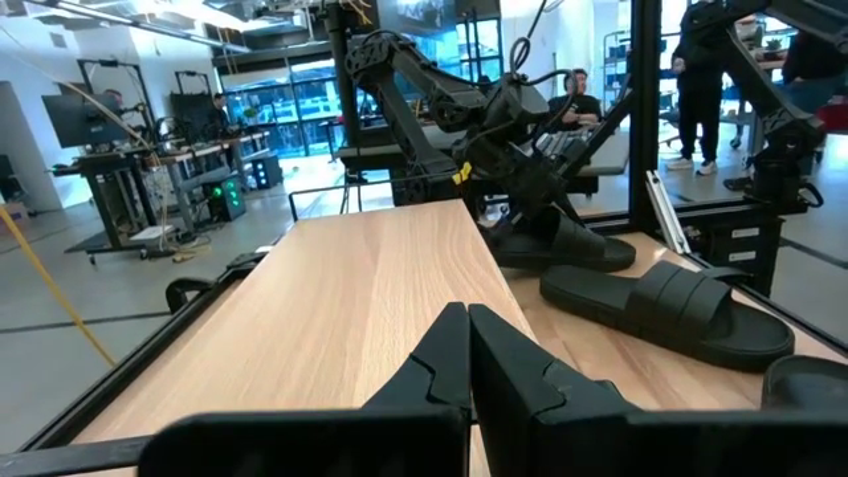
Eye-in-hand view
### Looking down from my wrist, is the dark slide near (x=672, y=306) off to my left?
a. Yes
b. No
b. No

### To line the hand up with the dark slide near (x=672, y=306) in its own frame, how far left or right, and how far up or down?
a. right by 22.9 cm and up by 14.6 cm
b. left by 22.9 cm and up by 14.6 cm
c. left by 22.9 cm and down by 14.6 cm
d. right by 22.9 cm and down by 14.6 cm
d. right by 22.9 cm and down by 14.6 cm

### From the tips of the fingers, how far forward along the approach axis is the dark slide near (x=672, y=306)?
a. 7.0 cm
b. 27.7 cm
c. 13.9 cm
b. 27.7 cm

